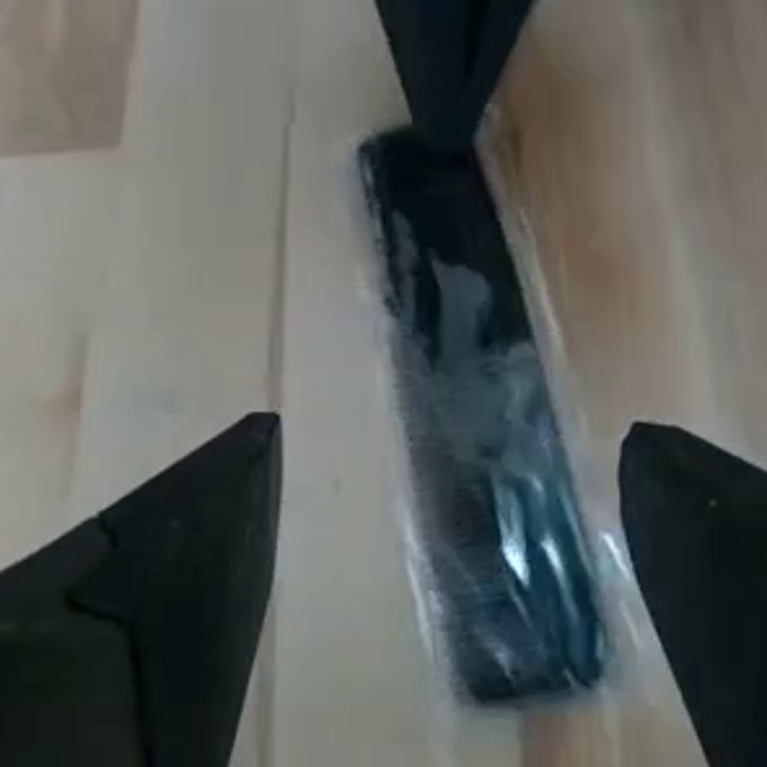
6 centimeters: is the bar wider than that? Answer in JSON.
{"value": false}
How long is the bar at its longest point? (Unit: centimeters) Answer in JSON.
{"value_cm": 12.0}
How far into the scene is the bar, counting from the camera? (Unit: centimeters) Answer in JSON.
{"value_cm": 16.5}
